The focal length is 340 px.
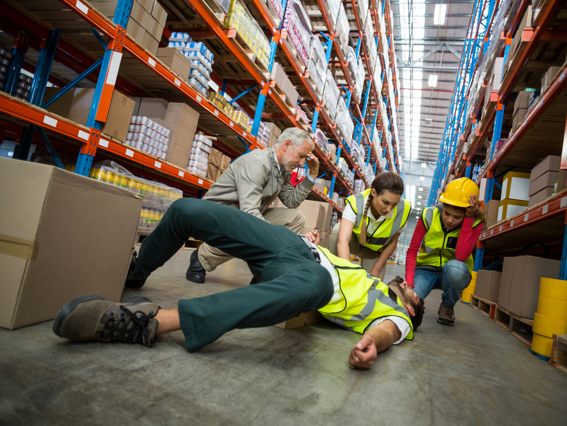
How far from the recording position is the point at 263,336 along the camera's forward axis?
1628mm

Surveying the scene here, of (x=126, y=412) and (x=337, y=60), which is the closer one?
(x=126, y=412)

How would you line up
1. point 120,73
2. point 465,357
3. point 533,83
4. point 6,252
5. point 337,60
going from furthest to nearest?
point 337,60 > point 533,83 > point 120,73 > point 465,357 > point 6,252

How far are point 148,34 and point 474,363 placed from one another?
3986 mm

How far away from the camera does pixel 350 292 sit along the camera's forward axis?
1.63 meters

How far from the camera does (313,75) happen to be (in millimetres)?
6777

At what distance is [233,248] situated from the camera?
4.80 feet

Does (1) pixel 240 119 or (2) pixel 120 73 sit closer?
(2) pixel 120 73

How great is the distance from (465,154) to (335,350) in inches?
307

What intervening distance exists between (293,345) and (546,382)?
1259mm

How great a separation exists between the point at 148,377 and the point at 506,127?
7.48 m

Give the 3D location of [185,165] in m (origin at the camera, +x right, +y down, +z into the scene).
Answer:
(-1.30, -0.64, 4.55)

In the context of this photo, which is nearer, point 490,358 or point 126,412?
point 126,412

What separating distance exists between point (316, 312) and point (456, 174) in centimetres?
1023

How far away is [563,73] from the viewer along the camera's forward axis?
260 centimetres

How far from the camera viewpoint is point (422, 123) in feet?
76.9

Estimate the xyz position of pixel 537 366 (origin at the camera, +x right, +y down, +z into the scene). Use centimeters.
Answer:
(147, 88, 190)

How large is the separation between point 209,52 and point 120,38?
163cm

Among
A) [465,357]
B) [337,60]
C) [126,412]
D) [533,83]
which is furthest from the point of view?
[337,60]

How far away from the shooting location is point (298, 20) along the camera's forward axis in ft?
19.4

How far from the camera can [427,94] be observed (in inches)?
772

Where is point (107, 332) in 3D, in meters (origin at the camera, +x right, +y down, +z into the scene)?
(-0.59, 0.40, 1.17)

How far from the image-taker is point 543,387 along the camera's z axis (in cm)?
152
